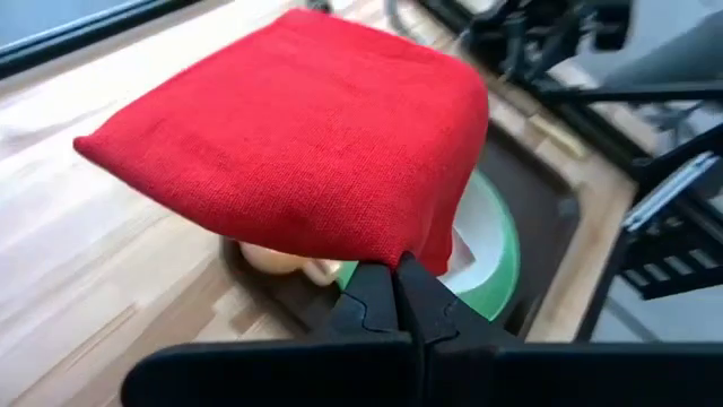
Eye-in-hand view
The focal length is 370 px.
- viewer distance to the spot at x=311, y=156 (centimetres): 13
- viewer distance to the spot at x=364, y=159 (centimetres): 13
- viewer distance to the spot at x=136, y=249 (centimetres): 38
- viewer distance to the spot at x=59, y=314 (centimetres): 34
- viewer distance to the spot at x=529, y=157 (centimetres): 58
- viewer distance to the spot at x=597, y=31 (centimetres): 44
